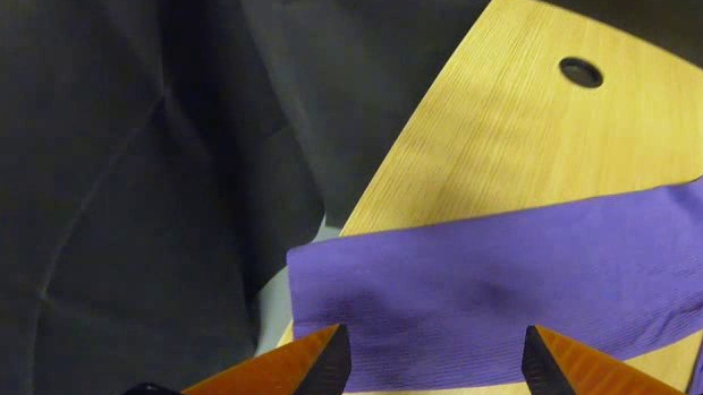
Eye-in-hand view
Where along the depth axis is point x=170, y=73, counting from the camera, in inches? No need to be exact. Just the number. 19
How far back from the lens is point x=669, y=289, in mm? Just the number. 205
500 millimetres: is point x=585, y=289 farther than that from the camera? no
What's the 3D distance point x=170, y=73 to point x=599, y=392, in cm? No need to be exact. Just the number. 62
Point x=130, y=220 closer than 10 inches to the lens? no
